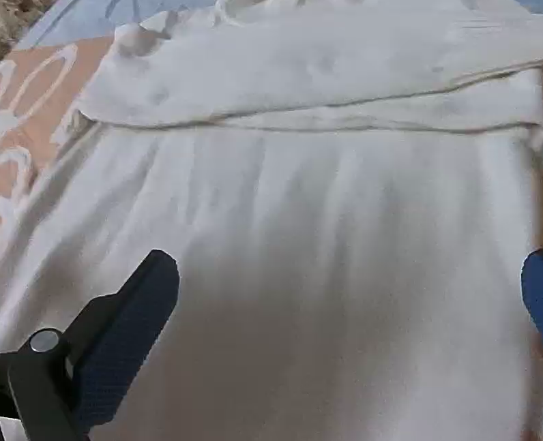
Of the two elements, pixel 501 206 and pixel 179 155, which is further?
pixel 179 155

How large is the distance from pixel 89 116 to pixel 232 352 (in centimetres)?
25.0

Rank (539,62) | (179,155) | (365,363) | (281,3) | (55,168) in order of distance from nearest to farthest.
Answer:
(365,363) < (539,62) < (179,155) < (55,168) < (281,3)

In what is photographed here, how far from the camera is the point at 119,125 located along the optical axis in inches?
13.47

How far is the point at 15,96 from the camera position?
0.47m

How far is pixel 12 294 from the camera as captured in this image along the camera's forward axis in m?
0.27

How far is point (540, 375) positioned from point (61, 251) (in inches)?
11.67

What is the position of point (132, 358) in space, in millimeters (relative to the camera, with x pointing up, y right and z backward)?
(-33, -33, -91)

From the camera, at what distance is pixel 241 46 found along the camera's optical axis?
34.4 centimetres

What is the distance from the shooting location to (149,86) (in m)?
0.34

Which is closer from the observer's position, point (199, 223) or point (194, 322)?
point (194, 322)

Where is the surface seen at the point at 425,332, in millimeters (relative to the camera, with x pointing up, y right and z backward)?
(-53, 67, -177)

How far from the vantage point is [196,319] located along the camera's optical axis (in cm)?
21.9

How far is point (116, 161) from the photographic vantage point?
31.5cm

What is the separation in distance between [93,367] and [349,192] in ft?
0.59

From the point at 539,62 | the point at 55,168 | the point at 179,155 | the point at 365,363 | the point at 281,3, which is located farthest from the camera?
the point at 281,3

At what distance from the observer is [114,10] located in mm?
515

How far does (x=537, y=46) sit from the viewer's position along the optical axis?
0.693 feet

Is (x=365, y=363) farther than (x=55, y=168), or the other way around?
(x=55, y=168)

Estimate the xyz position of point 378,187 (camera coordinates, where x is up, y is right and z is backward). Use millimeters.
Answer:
(18, 59, -226)

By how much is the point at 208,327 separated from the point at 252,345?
2.7cm

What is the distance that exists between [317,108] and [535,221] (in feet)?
0.51

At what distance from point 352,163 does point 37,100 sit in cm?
40.2
